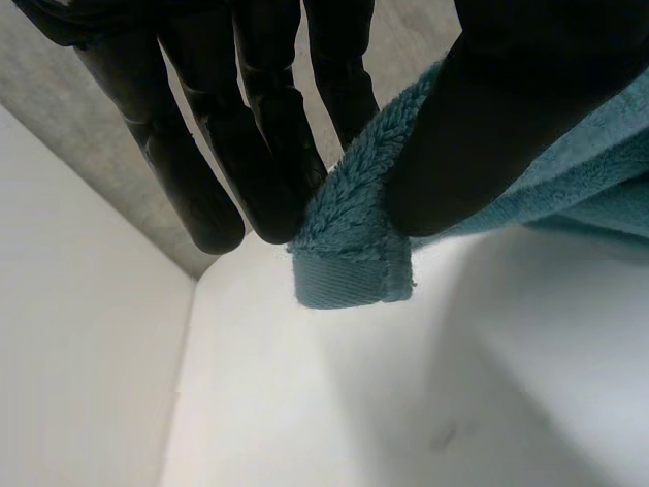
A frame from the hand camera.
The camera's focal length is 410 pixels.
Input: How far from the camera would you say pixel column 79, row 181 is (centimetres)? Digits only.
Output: 64.3
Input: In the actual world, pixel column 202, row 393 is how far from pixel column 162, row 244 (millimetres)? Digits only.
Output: 362
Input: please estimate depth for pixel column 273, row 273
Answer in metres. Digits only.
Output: 0.566
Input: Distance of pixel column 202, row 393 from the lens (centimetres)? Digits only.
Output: 45.0
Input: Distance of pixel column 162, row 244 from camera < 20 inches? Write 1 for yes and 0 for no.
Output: 0
